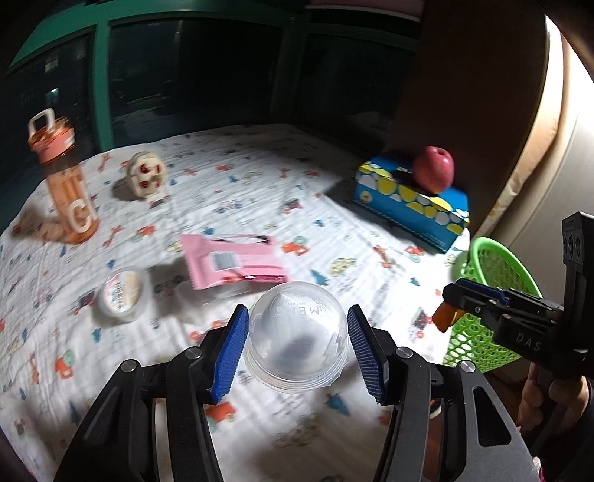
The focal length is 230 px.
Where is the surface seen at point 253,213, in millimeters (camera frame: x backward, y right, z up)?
(-375, -72, 66)

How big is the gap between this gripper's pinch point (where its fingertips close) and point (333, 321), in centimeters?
2.4

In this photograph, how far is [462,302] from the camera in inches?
5.82

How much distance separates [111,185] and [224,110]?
418mm

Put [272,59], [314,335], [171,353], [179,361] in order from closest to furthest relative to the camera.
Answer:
[179,361] < [314,335] < [171,353] < [272,59]

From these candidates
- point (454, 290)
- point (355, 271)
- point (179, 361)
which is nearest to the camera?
point (179, 361)

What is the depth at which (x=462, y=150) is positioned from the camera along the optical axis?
0.365 m

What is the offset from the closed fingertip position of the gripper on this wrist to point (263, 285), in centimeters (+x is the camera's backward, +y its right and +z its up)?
(-14.7, -4.1, -0.6)

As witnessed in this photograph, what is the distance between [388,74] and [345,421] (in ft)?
2.543

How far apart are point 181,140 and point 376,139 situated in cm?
57.9

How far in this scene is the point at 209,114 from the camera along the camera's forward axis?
0.571 metres

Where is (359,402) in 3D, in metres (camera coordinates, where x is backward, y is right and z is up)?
(-0.187, 0.063, -0.151)

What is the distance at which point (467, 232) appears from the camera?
42.1 cm

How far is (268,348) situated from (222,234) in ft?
0.793

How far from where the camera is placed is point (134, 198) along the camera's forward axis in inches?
14.18

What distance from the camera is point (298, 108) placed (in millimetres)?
739

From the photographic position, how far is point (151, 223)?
32.2 cm

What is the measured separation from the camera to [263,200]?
1.327ft

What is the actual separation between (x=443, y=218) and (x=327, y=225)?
0.676 ft

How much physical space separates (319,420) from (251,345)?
0.122 m

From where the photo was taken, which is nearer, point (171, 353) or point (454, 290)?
point (454, 290)

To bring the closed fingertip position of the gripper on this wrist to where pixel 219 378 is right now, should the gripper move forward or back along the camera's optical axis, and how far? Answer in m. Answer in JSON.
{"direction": "back", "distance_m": 0.065}

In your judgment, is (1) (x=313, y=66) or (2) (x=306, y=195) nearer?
(2) (x=306, y=195)

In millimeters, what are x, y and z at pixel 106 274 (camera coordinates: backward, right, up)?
(-239, -268, -32)

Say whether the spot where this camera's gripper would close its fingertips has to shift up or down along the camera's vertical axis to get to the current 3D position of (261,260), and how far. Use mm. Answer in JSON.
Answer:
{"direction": "up", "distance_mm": 26}

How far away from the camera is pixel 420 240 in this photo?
0.388 meters

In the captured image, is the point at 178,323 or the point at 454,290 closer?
the point at 454,290
